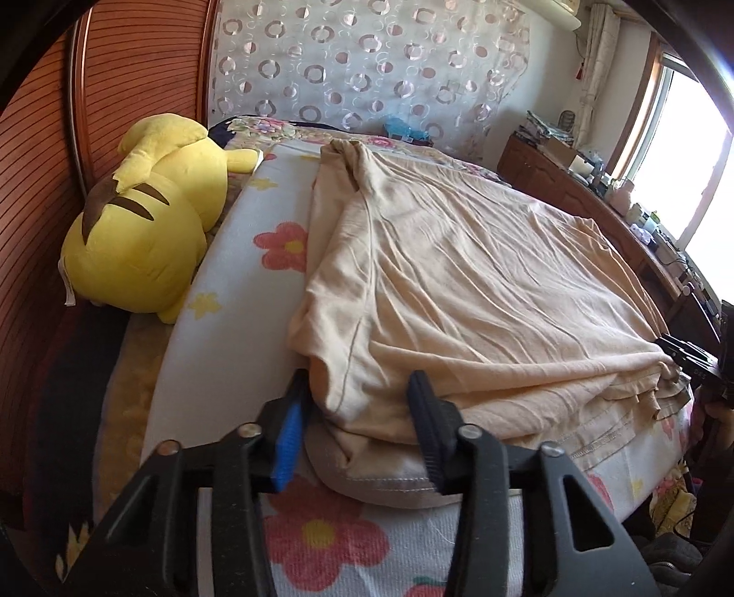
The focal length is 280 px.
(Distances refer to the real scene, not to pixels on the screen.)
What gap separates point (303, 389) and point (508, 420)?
89 mm

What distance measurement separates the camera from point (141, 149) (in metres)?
0.253

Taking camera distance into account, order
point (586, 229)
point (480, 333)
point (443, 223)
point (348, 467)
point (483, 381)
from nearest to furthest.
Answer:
1. point (348, 467)
2. point (483, 381)
3. point (480, 333)
4. point (443, 223)
5. point (586, 229)

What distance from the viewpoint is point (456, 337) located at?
0.438 ft

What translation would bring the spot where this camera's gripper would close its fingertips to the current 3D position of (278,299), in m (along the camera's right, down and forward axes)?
(-0.043, -0.040, 0.015)

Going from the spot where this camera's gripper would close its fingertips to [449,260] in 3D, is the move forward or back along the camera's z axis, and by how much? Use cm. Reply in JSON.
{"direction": "forward", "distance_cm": 4.8}

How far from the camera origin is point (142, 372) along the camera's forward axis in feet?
0.990

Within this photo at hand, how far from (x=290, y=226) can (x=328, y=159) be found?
0.124 m

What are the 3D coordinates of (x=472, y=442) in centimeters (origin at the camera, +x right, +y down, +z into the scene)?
(3.1, 3.7, 6.7)

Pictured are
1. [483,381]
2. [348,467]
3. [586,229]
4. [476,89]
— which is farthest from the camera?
[476,89]

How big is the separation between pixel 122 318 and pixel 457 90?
6.888 feet

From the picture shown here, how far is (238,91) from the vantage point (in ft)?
4.323

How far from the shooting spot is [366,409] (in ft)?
0.334

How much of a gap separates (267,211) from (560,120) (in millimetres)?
2492

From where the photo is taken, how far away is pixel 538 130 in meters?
1.361

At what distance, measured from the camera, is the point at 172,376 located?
0.342 feet

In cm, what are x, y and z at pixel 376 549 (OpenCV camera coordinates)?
(0.6, 9.0, 7.8)

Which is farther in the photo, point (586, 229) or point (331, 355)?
point (586, 229)

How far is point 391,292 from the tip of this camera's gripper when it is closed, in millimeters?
48

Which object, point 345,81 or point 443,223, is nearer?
point 443,223

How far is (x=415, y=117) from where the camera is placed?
5.214ft

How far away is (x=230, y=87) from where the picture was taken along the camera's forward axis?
50.53 inches

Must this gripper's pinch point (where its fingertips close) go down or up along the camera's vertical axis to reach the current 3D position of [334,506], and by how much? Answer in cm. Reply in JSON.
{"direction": "down", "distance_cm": 3.9}

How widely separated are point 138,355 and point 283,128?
42.33 inches

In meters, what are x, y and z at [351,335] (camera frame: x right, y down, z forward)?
(-0.003, 0.011, 0.117)

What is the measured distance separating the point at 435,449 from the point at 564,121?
8.279 feet

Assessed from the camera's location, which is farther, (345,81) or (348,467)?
(345,81)
